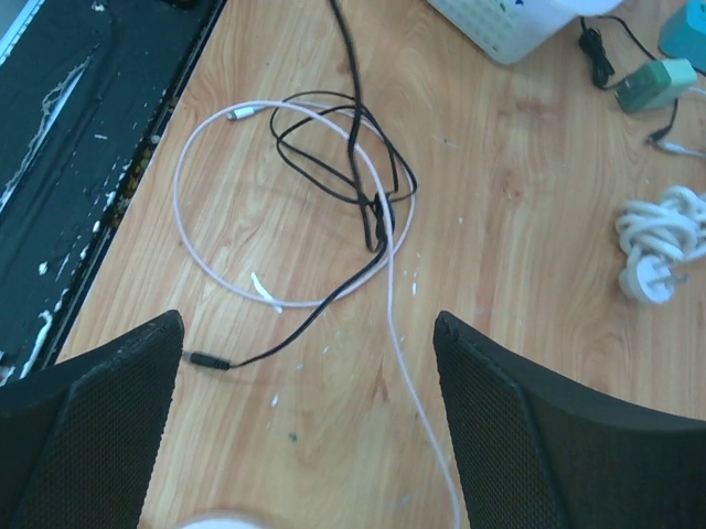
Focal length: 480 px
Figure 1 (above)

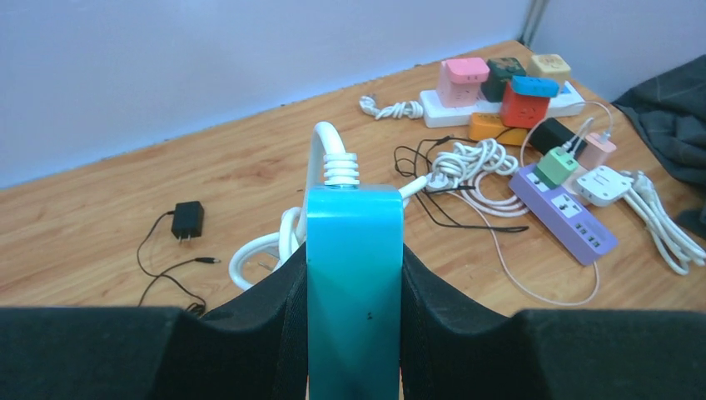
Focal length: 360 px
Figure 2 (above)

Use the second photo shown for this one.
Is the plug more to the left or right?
Left
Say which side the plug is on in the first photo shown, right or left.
Right
